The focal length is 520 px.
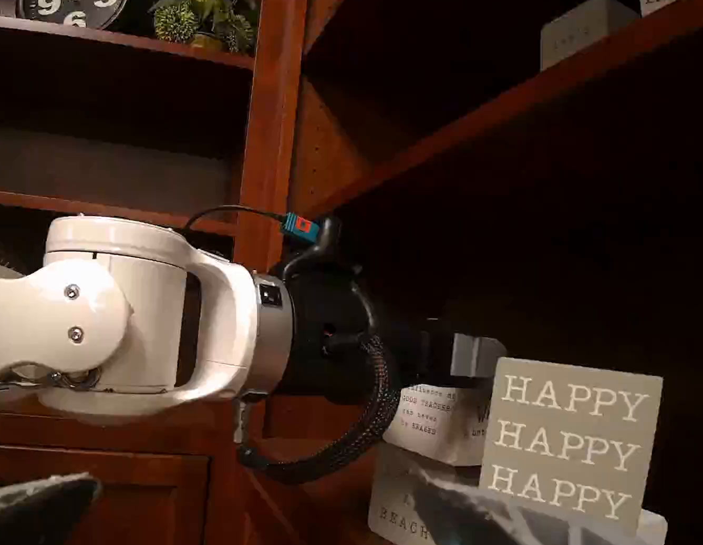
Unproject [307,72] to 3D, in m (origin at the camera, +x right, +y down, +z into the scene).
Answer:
(-0.059, -0.291, 0.760)

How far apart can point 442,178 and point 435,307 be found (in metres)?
0.421

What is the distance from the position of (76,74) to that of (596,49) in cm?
80.2

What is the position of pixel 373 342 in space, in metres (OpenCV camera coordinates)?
(0.013, 0.034, 0.263)

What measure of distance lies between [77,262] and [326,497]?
0.334m

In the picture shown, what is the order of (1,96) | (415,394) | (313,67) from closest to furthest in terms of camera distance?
(415,394), (313,67), (1,96)

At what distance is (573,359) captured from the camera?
592mm

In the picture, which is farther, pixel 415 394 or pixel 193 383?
pixel 415 394

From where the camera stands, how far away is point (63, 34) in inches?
26.74

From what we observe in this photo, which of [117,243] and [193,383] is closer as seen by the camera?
[117,243]

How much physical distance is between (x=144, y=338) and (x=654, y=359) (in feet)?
1.553

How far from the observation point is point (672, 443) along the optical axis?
1.517ft

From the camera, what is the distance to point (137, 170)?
940 mm

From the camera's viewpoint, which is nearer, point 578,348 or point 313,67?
point 578,348

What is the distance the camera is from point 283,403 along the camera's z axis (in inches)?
28.08

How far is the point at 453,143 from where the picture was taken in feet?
1.181

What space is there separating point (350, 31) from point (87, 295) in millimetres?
561

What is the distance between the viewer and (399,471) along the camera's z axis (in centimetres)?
38.2

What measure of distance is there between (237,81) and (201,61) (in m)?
0.070

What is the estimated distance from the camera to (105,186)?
91.5cm

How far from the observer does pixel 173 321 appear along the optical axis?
0.259m

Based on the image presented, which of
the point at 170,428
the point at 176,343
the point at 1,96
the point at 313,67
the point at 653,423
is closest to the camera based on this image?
the point at 653,423

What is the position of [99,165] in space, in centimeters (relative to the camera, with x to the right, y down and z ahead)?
(-46.5, -21.3, 91.3)
